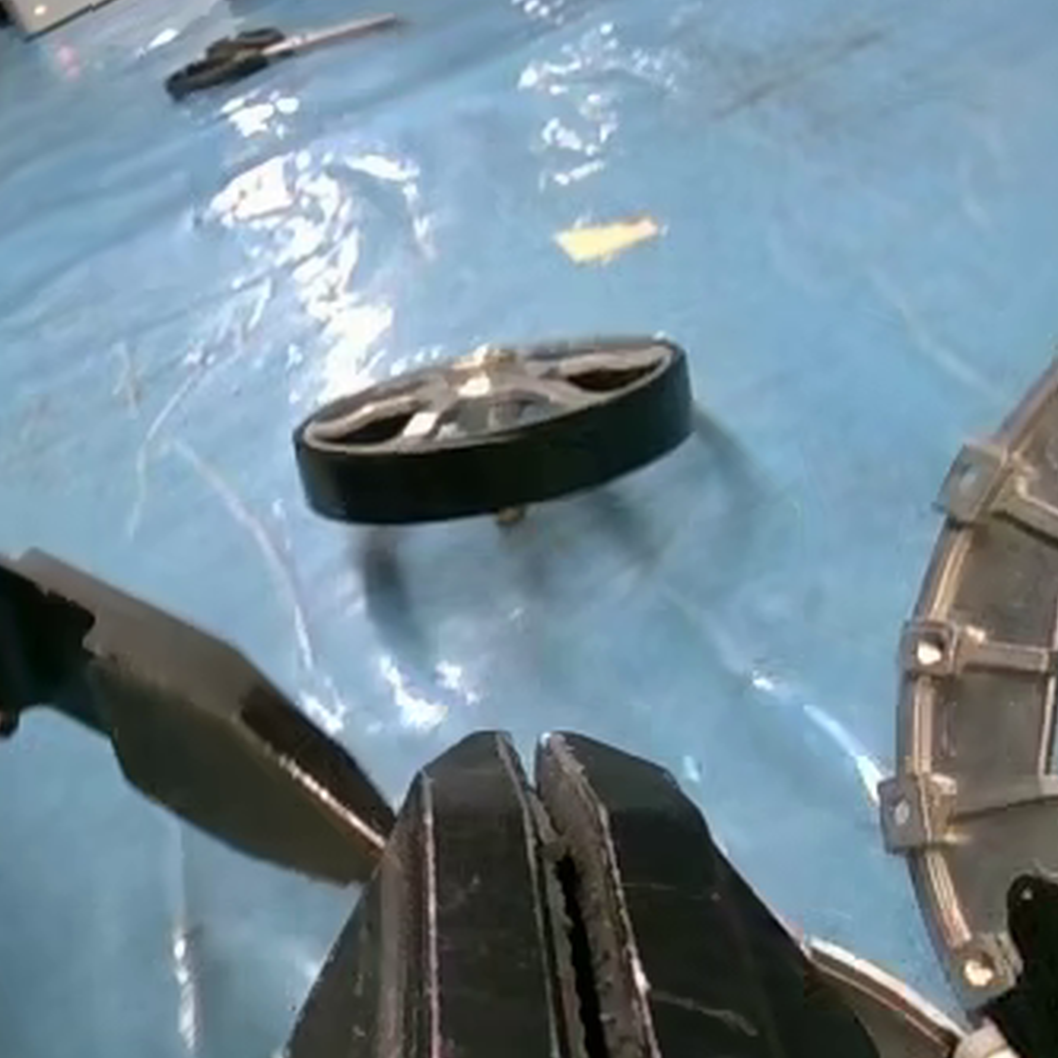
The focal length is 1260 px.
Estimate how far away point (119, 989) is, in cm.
21.5
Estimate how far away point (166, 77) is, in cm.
75.0
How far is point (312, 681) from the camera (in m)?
0.258
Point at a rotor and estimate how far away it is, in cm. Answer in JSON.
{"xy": [490, 427], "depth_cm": 23.6}
